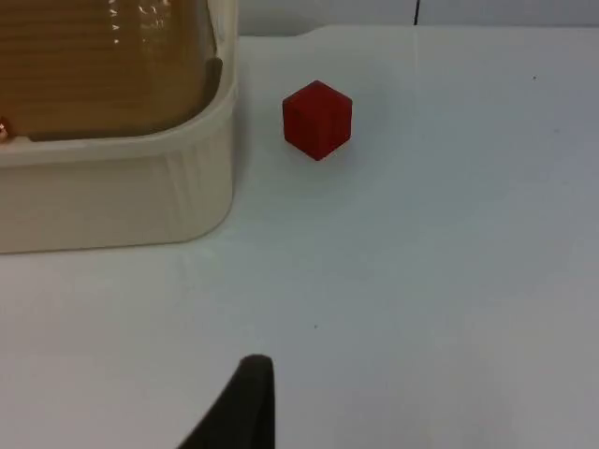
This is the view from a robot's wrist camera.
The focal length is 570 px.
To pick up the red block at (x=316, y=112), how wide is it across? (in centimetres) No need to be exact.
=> 7 cm
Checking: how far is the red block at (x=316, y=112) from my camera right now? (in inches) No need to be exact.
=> 21 in
